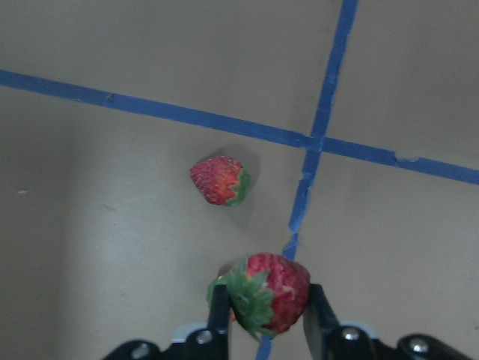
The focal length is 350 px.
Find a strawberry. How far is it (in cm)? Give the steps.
Pixel: (263, 294)
Endpoints: (231, 266), (299, 318)
Apparent size = √((299 − 231)² + (318 − 266)²) = 86 px
Physical size ≈ 3.4 cm
Depth = focal length × physical size ÷ apparent size = 350 × 3.4 ÷ 86 = 13.8 cm
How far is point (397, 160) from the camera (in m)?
0.23
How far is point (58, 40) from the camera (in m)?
0.22
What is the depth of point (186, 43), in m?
0.22
